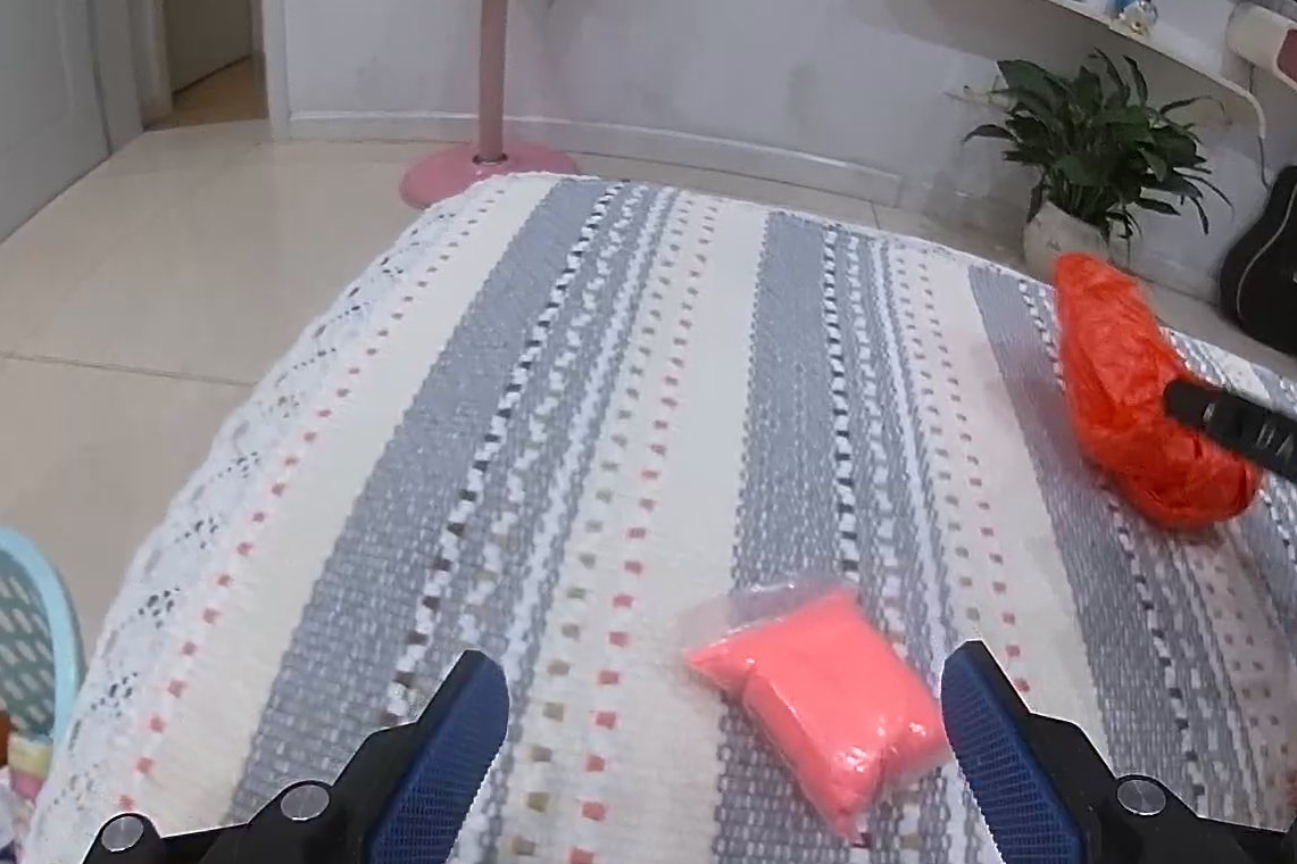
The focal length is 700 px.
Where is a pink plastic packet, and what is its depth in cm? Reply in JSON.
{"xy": [820, 714], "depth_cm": 16.2}
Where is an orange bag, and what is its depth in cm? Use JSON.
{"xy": [1137, 406], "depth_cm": 24.9}
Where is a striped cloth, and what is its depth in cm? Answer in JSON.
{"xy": [557, 462], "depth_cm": 22.9}
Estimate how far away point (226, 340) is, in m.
0.826
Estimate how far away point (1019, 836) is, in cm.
7.9
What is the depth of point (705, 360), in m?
0.283
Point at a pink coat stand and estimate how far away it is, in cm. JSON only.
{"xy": [488, 65], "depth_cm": 109.1}
